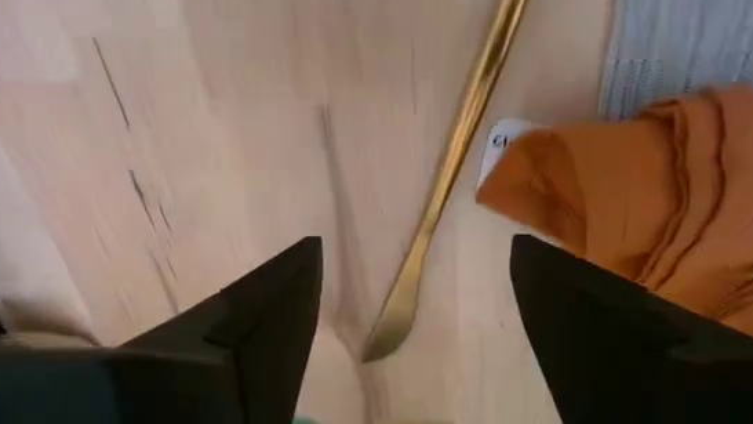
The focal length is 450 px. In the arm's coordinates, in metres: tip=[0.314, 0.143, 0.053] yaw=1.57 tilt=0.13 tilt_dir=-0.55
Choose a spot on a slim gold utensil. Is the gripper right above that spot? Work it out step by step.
Slim gold utensil: at (466, 134)
Going straight down, the gripper lands at: (419, 164)
Offset right in the image ~ 0.016 m
Offset up in the image ~ 0.011 m
Image right, in the arm's axes = (cos(yaw), sin(yaw)) = (cos(1.57), sin(1.57)) = (0.001, 1.000)
Image up, in the arm's axes = (-sin(yaw), cos(yaw)) = (-1.000, 0.001)
Move = offset right * image right + offset up * image up = 0.016 * (0.001, 1.000) + 0.011 * (-1.000, 0.001) = (-0.011, 0.016) m
Target = tip + move = (0.314, 0.143) + (-0.011, 0.016) = (0.303, 0.159) m
Length of the move = sqrt((-0.011)**2 + 0.016**2) = 0.019 m
Lined up (within 0.02 m)? 0.019 < 0.02, so yes
